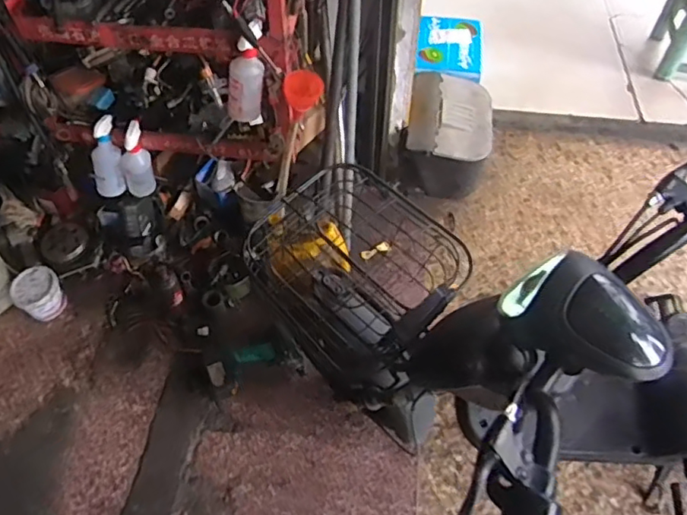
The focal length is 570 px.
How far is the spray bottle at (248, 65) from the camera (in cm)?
118.2
